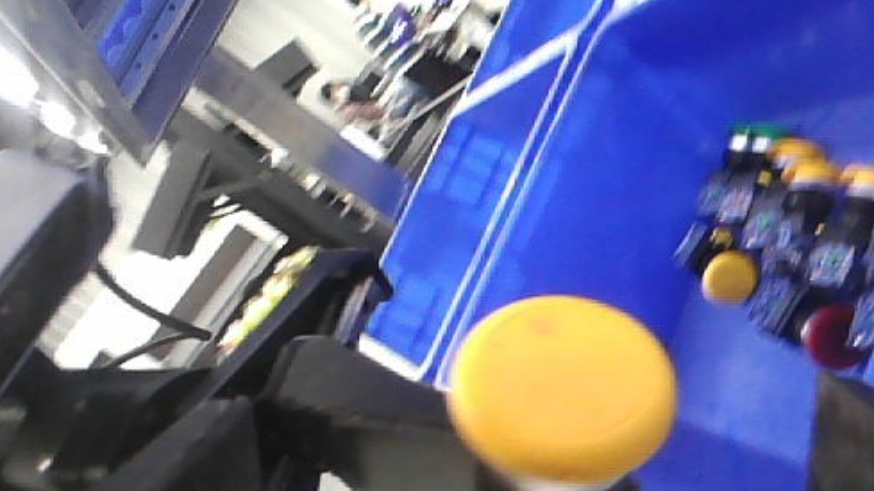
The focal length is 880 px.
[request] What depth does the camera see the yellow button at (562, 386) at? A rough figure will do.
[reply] Its depth is about 14 centimetres.
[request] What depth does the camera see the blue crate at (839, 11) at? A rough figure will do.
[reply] Its depth is about 52 centimetres.
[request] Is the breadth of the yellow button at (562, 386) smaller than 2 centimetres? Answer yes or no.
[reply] No.
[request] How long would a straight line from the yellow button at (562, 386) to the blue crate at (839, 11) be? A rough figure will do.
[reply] It's about 44 centimetres.
